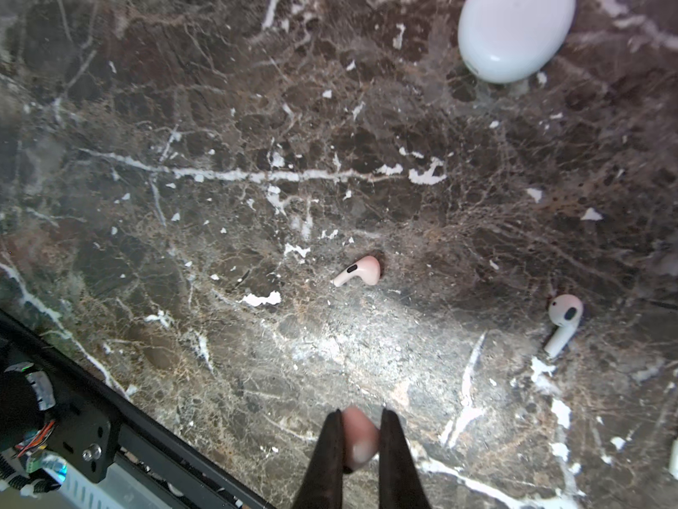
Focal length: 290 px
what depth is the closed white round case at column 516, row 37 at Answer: 13 centimetres
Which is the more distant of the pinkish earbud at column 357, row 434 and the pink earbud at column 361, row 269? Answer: the pink earbud
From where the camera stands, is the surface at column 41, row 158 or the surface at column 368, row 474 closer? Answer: the surface at column 368, row 474
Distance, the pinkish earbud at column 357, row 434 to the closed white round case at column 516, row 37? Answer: 17 centimetres
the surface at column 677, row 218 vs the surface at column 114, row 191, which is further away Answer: the surface at column 114, row 191
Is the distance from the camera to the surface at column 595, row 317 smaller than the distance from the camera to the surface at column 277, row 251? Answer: yes
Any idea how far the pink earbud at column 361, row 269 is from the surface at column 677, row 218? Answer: 15 centimetres
